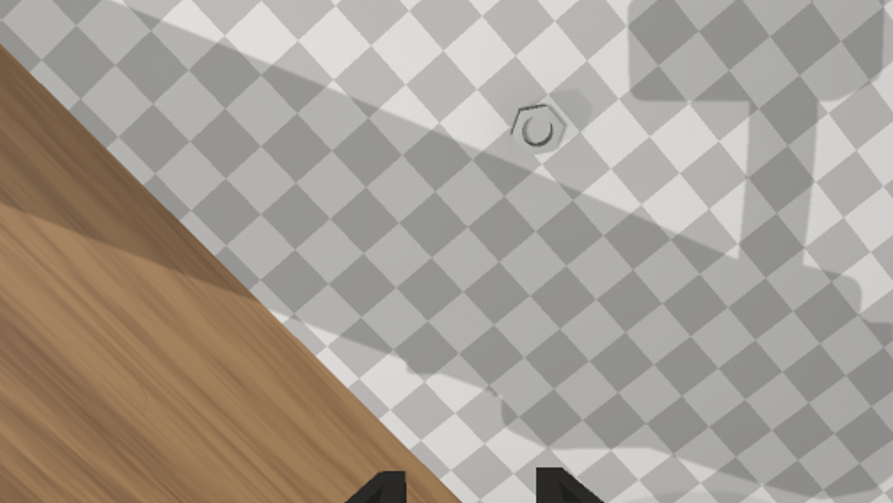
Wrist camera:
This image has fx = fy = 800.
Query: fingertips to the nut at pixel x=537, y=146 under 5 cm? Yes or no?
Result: No
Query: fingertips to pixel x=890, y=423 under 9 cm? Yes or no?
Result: No
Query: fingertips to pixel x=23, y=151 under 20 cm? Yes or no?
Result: Yes
